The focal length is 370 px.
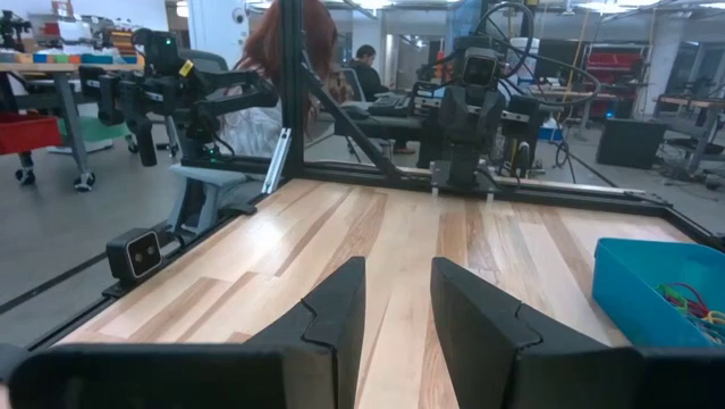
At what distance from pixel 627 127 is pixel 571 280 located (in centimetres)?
409.9

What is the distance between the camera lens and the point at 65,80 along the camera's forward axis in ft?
9.405

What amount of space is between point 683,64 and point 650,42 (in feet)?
1.273

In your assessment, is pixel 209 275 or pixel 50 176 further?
pixel 50 176

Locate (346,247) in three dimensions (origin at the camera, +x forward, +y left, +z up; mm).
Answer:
(516, 22, -60)

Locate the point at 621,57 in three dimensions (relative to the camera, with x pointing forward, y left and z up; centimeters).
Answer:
(382.4, -271.8, 154.5)

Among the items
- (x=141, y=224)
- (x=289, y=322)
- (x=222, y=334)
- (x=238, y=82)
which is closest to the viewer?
(x=289, y=322)

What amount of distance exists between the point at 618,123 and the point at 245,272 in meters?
4.308

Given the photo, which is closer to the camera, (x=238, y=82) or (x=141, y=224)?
(x=238, y=82)

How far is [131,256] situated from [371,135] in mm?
963

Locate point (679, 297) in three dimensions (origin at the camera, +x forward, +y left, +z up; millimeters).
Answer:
(397, -348, -102)

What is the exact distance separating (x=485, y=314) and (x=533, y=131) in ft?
1.828

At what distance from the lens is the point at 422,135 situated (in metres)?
1.186

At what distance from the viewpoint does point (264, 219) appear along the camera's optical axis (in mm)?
593

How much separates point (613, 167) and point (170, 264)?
4.464m

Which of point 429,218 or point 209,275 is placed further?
point 429,218

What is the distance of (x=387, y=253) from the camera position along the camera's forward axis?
50.3 cm

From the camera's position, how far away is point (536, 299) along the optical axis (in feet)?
1.366

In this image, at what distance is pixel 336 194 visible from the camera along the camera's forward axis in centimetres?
71.8

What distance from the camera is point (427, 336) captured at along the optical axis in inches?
13.81

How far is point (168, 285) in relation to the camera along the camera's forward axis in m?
0.411

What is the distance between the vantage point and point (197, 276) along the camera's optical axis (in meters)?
0.431

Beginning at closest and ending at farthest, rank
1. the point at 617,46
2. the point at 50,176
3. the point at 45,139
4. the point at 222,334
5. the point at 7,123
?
the point at 222,334, the point at 7,123, the point at 45,139, the point at 50,176, the point at 617,46
